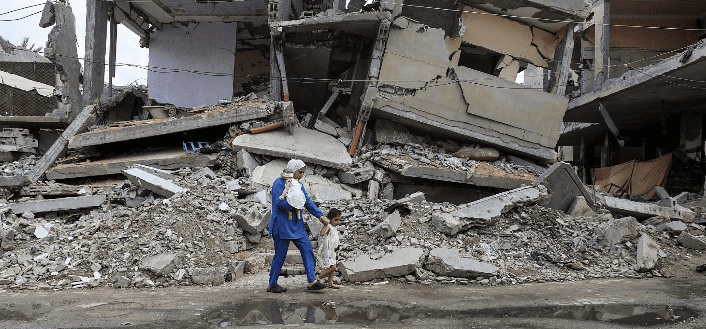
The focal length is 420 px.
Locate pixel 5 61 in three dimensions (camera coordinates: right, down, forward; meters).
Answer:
(-13.95, -4.15, 16.70)

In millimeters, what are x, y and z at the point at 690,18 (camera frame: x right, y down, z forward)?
(11701, -5076, 14414)

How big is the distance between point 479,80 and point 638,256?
22.2 ft

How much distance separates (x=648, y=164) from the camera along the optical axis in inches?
531

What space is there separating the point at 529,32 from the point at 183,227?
38.4 feet

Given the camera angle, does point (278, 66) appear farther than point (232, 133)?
Yes

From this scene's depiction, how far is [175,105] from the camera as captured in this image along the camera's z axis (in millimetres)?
14469

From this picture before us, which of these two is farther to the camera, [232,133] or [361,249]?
[232,133]

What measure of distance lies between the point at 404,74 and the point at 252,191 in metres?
5.92

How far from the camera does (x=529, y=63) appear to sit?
13.5 metres

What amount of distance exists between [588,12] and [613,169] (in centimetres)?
587

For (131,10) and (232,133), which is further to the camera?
(131,10)

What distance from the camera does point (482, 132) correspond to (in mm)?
11938

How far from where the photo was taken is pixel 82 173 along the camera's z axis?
9.69 m

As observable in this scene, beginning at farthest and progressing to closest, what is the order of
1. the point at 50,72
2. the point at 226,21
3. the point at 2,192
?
the point at 50,72 → the point at 226,21 → the point at 2,192

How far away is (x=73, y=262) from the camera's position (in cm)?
525

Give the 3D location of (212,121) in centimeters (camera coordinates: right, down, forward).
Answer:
(-340, -103, 1005)

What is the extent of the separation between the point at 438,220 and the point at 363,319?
302cm

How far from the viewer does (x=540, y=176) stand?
775 centimetres

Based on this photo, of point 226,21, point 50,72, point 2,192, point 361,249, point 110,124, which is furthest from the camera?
point 50,72

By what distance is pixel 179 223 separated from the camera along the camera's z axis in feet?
19.0

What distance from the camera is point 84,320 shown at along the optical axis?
3459mm

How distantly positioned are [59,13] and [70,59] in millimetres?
1357
